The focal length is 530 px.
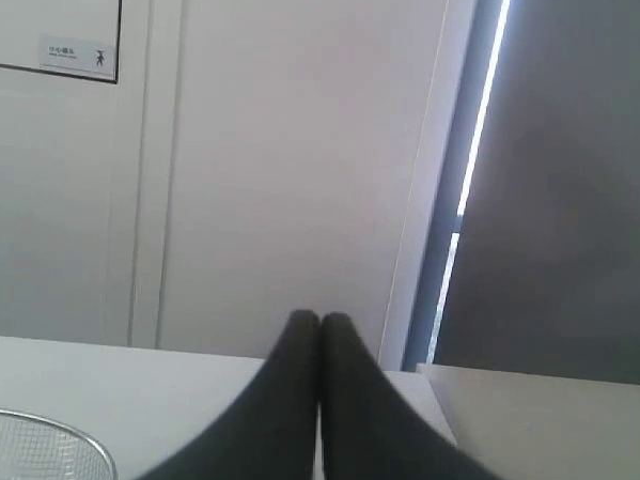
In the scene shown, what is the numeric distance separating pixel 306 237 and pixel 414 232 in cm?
25.4

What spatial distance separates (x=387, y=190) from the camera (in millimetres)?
1210

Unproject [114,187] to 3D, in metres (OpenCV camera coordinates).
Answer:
(-0.459, -0.118, 1.181)

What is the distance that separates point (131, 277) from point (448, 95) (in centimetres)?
83.3

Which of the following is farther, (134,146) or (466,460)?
(134,146)

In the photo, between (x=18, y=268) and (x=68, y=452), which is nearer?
(x=68, y=452)

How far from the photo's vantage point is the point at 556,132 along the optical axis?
1.09 m

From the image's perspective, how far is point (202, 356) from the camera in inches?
33.26

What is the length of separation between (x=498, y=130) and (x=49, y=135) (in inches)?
37.82

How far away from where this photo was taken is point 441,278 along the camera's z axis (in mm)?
1278

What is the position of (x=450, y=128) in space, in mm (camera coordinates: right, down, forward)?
(291, -249, 1168)

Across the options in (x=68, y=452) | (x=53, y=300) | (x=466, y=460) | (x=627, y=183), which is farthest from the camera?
(x=53, y=300)

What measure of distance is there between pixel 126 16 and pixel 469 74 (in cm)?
73.3

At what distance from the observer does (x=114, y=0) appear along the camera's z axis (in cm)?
106.4

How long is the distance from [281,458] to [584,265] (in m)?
1.26

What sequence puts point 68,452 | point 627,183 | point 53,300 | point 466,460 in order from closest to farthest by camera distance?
point 466,460
point 68,452
point 627,183
point 53,300

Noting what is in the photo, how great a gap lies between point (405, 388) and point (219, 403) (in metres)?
0.29

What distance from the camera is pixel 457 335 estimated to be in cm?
124.1

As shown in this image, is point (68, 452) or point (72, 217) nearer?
point (68, 452)

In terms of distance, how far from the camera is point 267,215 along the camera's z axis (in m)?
1.22

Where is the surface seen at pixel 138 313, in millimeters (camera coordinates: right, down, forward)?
(-433, 175, 1273)

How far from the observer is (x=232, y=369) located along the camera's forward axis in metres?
0.82

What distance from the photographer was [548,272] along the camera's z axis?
3.883 ft
